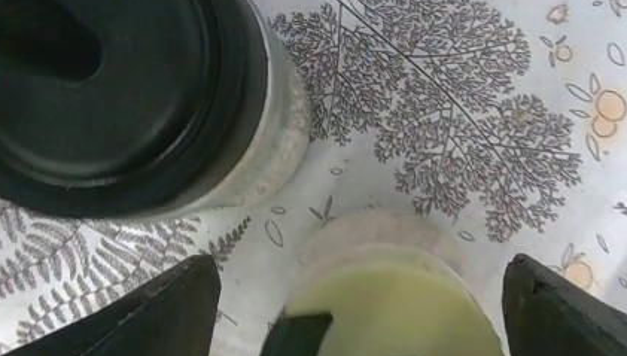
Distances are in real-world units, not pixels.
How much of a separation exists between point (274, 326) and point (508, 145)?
0.132 meters

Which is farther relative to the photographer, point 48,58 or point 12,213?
point 12,213

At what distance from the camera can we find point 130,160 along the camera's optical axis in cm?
11.9

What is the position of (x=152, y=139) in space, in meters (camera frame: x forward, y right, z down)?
(0.118, -0.029, -0.007)

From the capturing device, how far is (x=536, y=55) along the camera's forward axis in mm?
220

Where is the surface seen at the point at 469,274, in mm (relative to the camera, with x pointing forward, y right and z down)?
(220, 54, 34)

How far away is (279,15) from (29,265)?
126 millimetres

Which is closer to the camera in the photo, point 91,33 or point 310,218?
point 91,33

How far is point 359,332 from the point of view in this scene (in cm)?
11.7

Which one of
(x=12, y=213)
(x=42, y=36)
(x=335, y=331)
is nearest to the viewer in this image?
(x=42, y=36)

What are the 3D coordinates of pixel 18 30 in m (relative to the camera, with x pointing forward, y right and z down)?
(0.092, -0.040, -0.020)

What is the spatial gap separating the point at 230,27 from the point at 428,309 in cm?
6.3

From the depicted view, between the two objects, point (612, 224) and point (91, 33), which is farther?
point (612, 224)

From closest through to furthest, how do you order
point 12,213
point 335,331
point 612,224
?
point 335,331 < point 612,224 < point 12,213

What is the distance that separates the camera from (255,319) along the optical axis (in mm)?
227

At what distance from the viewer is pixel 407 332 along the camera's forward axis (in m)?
0.116

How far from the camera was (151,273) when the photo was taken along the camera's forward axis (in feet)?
0.759

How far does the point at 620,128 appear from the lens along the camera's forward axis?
21.6 centimetres

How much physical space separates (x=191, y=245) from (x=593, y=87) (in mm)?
151

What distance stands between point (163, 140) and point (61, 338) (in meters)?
0.038

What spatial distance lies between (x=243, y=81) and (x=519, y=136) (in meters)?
0.129

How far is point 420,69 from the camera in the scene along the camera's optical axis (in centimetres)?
22.3

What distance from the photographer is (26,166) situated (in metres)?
0.121
